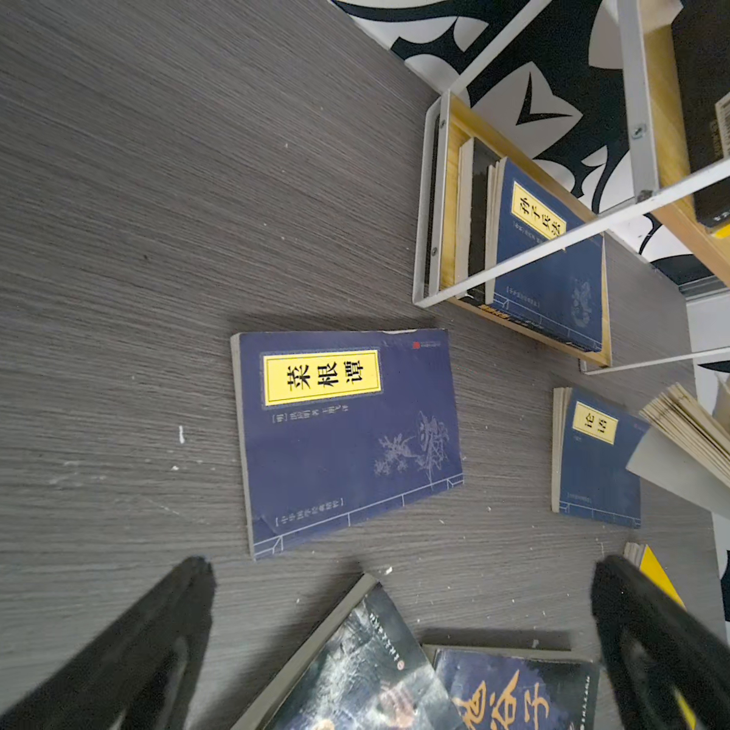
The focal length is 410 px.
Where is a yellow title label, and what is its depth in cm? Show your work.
Location: (310, 376)
Edges: (320, 353), (323, 398)
Size in pixels = √((323 - 320)² + (398 - 353)²) = 45 px
Real size ≈ 3.0 cm
Distance from the camera = focal length × real size / size in pixels = 410 × 3.0 / 45 = 27.3 cm
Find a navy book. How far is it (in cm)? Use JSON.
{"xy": [550, 297], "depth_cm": 39.8}
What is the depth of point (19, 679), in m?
0.185
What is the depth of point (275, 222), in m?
0.302
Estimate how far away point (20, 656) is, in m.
0.187
